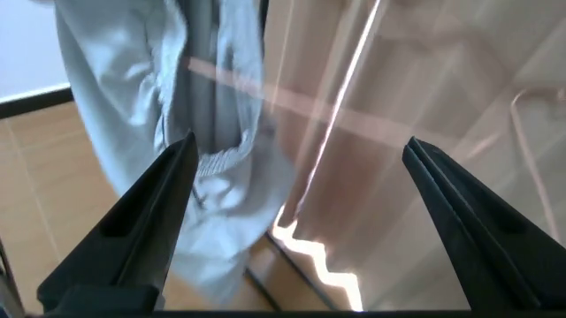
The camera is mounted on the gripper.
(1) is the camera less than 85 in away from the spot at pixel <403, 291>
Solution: yes
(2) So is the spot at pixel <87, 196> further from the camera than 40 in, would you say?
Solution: yes
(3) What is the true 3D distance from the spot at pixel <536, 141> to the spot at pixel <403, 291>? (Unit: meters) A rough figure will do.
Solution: approximately 0.67 m
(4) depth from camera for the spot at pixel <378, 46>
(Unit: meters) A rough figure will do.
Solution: approximately 0.60 m
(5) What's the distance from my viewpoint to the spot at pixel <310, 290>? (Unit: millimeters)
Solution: approximately 1076 mm
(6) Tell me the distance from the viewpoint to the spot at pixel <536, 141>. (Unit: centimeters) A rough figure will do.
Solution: approximately 50 cm
